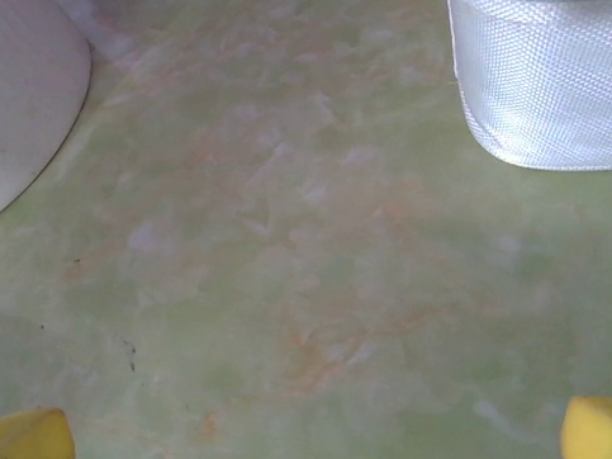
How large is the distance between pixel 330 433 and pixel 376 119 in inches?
5.68

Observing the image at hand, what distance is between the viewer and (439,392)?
17.4 centimetres

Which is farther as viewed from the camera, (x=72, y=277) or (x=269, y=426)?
(x=72, y=277)

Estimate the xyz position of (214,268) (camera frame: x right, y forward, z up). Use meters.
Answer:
(-0.043, 0.233, -0.018)

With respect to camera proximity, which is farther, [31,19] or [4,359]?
[31,19]

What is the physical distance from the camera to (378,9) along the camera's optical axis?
10.93 inches

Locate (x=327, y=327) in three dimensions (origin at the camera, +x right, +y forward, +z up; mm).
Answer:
(9, 200, -40)

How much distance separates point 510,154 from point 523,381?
0.089 metres

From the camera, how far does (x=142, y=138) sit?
29.7 cm

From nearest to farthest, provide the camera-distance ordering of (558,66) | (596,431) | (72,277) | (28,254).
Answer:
(596,431) → (558,66) → (72,277) → (28,254)

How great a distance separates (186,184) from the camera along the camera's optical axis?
0.265m

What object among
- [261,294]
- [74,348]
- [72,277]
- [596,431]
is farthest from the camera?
[72,277]

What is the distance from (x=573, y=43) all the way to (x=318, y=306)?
12.9cm

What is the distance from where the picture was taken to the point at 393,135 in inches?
9.19

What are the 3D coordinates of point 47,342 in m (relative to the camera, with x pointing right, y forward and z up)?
(-0.131, 0.248, -0.057)

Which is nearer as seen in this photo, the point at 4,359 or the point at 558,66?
the point at 558,66

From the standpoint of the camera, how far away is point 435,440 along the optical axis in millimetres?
167

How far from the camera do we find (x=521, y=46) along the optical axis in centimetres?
14.9

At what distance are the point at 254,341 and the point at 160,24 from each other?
9.92 inches

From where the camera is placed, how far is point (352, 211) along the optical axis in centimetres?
22.1

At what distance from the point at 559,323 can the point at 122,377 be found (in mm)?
183

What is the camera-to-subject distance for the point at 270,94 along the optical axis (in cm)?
27.6

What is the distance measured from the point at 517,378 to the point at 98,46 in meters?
0.356
